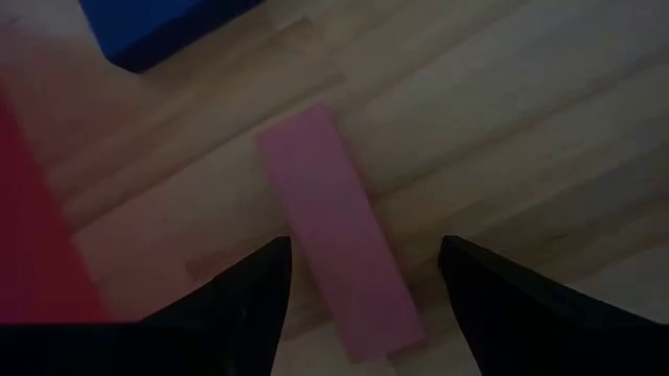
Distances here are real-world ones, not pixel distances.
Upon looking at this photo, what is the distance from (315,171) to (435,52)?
0.174 feet

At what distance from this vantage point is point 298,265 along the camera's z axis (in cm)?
11.3

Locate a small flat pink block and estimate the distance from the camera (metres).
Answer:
(335, 262), 0.102 metres

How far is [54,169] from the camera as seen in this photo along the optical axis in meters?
0.125

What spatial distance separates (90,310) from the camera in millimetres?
116

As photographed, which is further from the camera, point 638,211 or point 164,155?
point 164,155

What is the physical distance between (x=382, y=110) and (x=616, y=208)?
0.075m

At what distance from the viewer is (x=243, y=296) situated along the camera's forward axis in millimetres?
65

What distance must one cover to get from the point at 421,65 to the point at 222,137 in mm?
70

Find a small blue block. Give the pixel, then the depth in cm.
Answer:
[158, 26], 10.7 cm

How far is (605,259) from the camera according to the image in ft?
0.325

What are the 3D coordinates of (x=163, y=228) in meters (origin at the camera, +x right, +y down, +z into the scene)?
(-0.061, 0.013, 0.119)

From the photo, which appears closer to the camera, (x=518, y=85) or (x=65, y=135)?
(x=518, y=85)

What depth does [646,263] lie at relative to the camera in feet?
0.320

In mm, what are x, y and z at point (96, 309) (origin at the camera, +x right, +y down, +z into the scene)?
(-85, 42, 119)

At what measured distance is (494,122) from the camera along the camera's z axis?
0.339 ft

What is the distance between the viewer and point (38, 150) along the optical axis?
125 mm

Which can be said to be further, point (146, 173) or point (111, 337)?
point (146, 173)

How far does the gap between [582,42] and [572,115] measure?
0.86 inches
